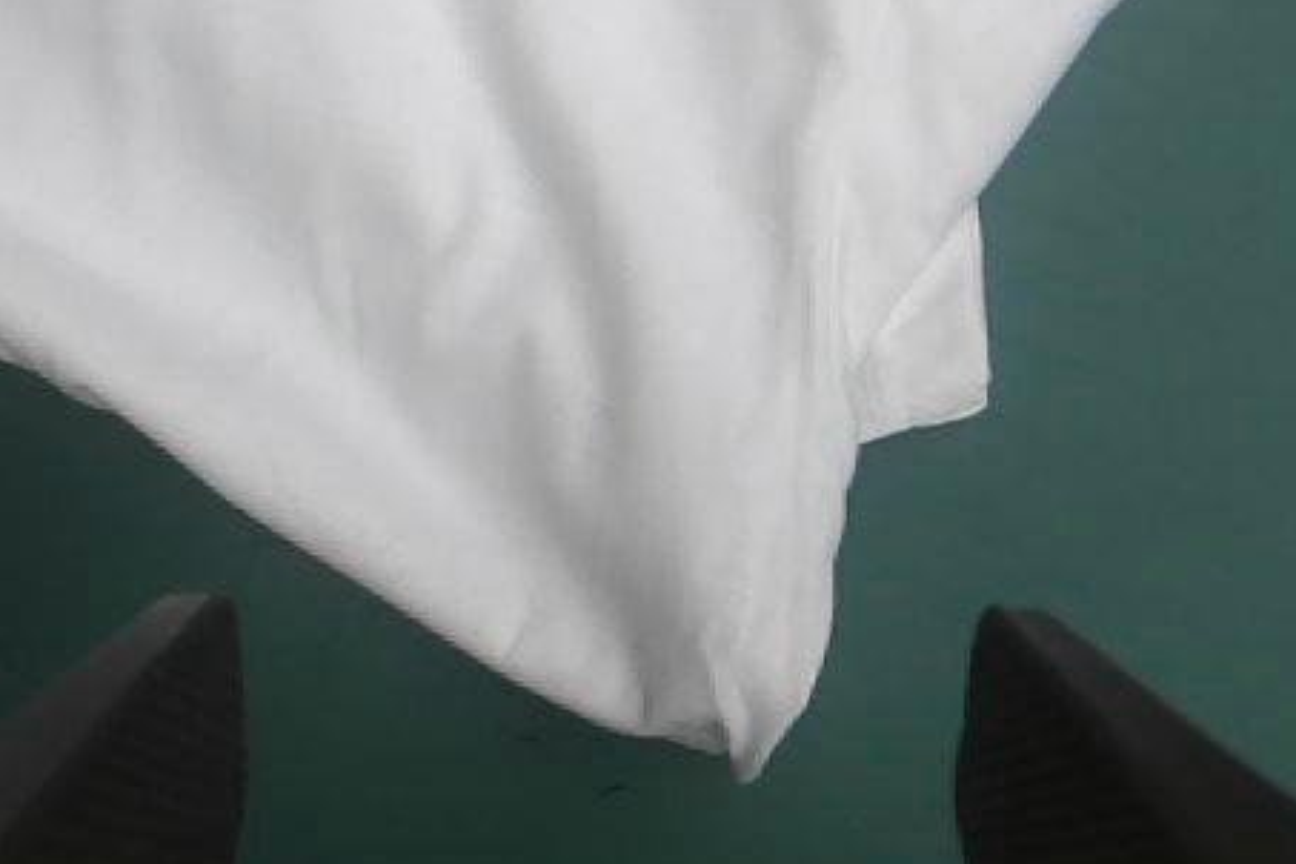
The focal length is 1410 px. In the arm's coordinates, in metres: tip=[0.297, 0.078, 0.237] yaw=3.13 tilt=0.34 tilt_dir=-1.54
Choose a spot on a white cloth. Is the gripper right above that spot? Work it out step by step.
White cloth: pixel (473, 118)
Where the gripper would land: (606, 484)
Offset right in the picture ~ -0.026 m
Offset up in the picture ~ 0.069 m
Picture right, in the arm's axes = (cos(yaw), sin(yaw)) = (cos(3.13), sin(3.13)) = (-1.000, 0.012)
Picture up, in the arm's axes = (-sin(yaw), cos(yaw)) = (-0.012, -1.000)
Move = offset right * picture right + offset up * picture up = -0.026 * (-1.000, 0.012) + 0.069 * (-0.012, -1.000) = (0.025, -0.069) m
Goal = tip + move = (0.297, 0.078) + (0.025, -0.069) = (0.322, 0.009) m
Distance to move = sqrt(0.025**2 + (-0.069)**2) = 0.073 m
Lined up (within 0.02 m)? 0.073 >= 0.02, so no
